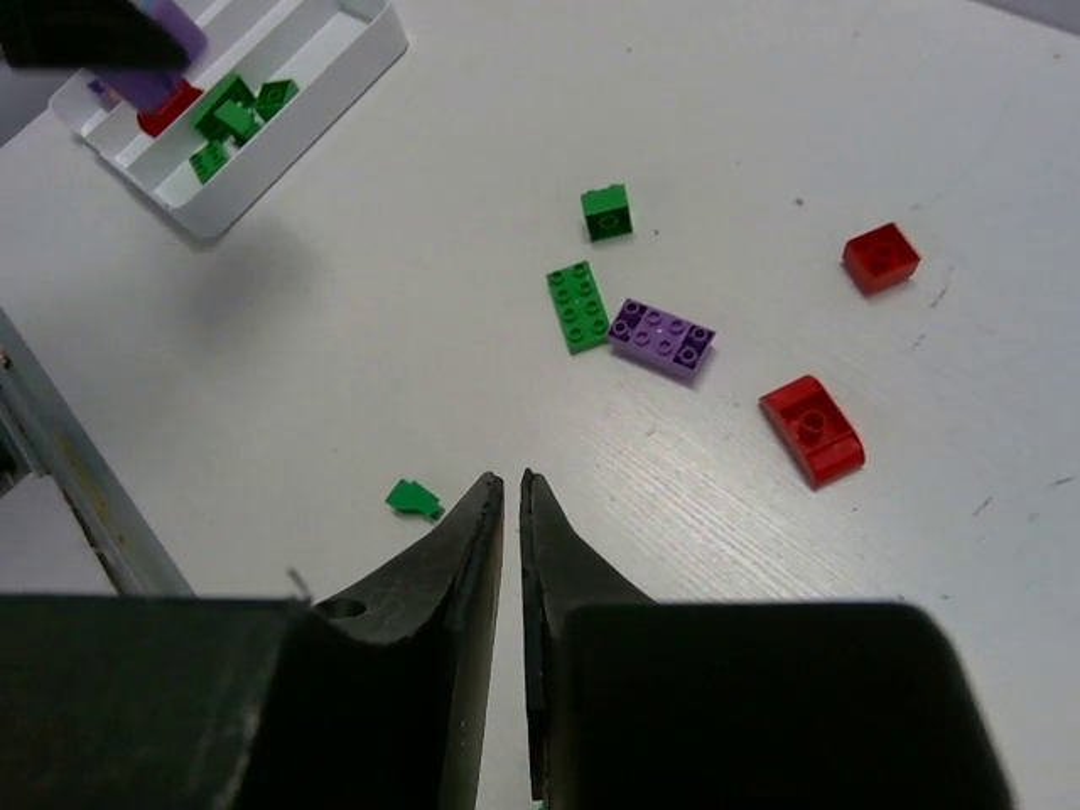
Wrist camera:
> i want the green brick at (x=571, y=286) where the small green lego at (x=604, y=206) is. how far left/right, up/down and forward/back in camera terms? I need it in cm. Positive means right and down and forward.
+2.3, -5.3, -0.7
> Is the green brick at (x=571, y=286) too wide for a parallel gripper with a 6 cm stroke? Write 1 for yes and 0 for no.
0
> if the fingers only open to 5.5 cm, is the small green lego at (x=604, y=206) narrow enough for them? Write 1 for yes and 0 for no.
1
